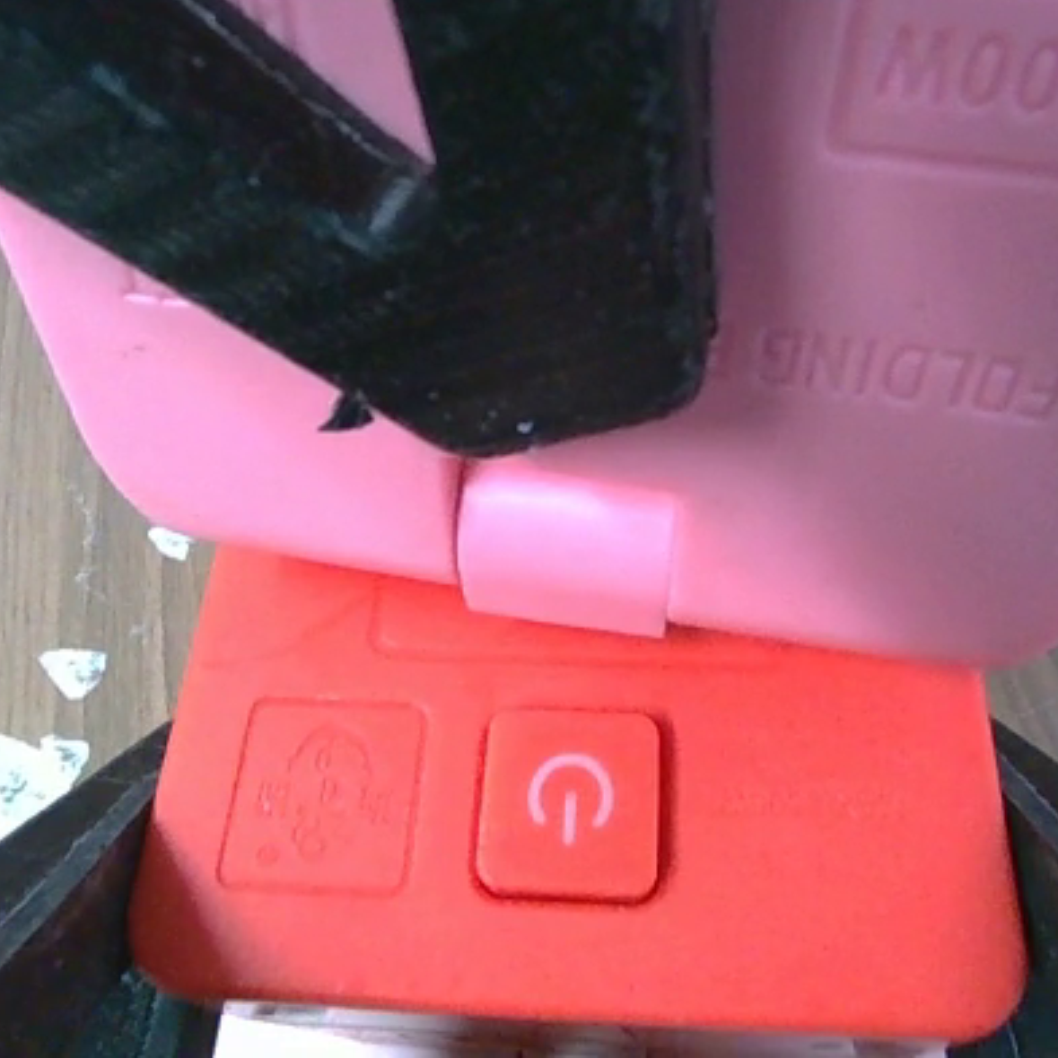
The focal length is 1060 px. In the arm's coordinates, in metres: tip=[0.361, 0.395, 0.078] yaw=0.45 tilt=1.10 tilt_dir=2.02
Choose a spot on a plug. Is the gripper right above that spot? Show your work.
Plug: at (916, 251)
Spot straight below the gripper: (574, 778)
Gap right in the picture: about 0.016 m
Gap up in the picture: about 0.004 m
Picture right, in the arm's axes = (cos(yaw), sin(yaw)) = (cos(0.45), sin(0.45)) = (0.900, 0.435)
Picture up, in the arm's axes = (-sin(yaw), cos(yaw)) = (-0.435, 0.900)
Move = gap right * picture right + gap up * picture up = 0.016 * (0.900, 0.435) + 0.004 * (-0.435, 0.900) = (0.013, 0.011) m
Goal = tip + move = (0.361, 0.395) + (0.013, 0.011) = (0.374, 0.406) m
Distance to move = sqrt(0.013^2 + 0.011^2) = 0.017 m
Lined up (within 0.02 m)? 0.017 < 0.02, so yes
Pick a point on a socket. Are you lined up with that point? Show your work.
Socket: at (782, 846)
Spot straight below the gripper: (574, 778)
Gap right in the picture: about 0.014 m
Gap up in the picture: about -0.013 m
Picture right, in the arm's axes = (cos(yaw), sin(yaw)) = (cos(0.45), sin(0.45)) = (0.900, 0.435)
Picture up, in the arm's axes = (-sin(yaw), cos(yaw)) = (-0.435, 0.900)
Move = gap right * picture right + gap up * picture up = 0.014 * (0.900, 0.435) + (-0.013) * (-0.435, 0.900) = (0.018, -0.006) m
Goal = tip + move = (0.361, 0.395) + (0.018, -0.006) = (0.379, 0.389) m
Distance to move = sqrt(0.018^2 + (-0.006)^2) = 0.019 m
Lined up (within 0.02 m)? 0.019 < 0.02, so yes
